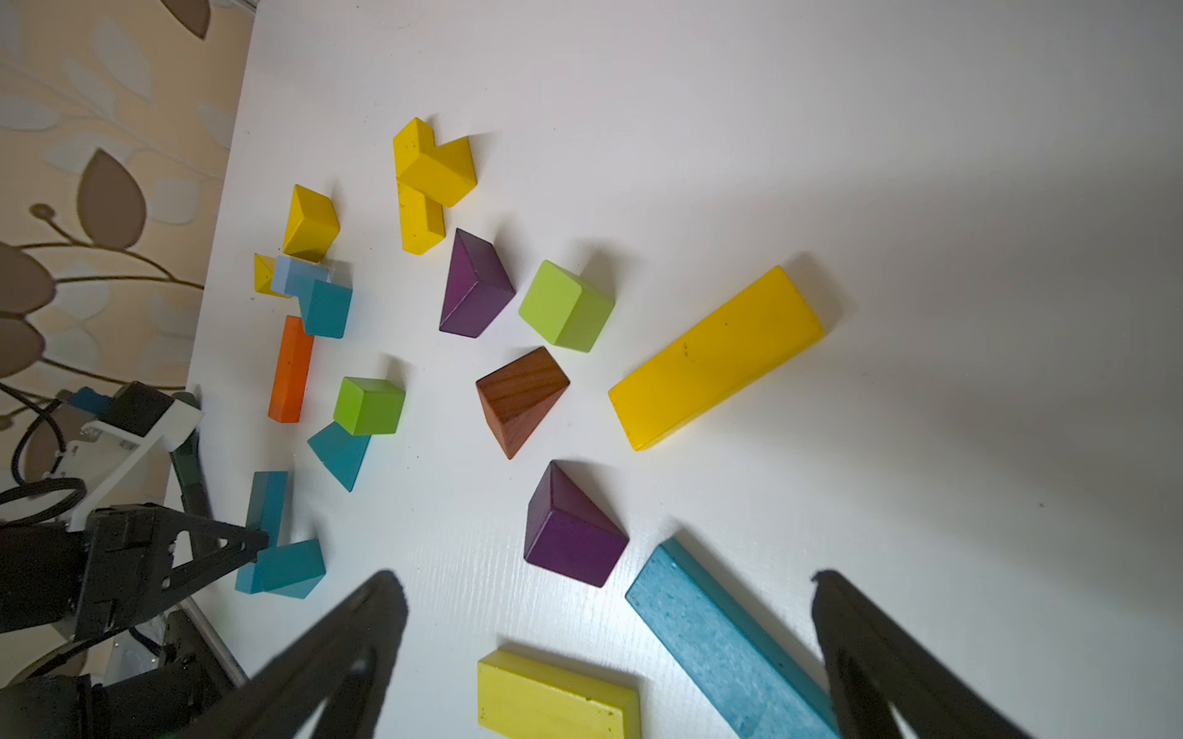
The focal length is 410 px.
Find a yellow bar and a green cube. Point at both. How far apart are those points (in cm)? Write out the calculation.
Yellow bar: pixel (761, 327), depth ≈ 16.1 cm
Green cube: pixel (564, 309), depth ≈ 19.2 cm
Gap in the image plane ≈ 8.0 cm
Depth gap = 19.2 − 16.1 = 3.1 cm
Total distance = √(gap in the image plane² + depth gap²) = √(8.0² + 3.1²) = 8.6 cm
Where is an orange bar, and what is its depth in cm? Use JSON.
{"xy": [297, 342], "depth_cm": 36.1}
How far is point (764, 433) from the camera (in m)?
0.171
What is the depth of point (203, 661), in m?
0.412
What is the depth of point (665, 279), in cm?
20.1
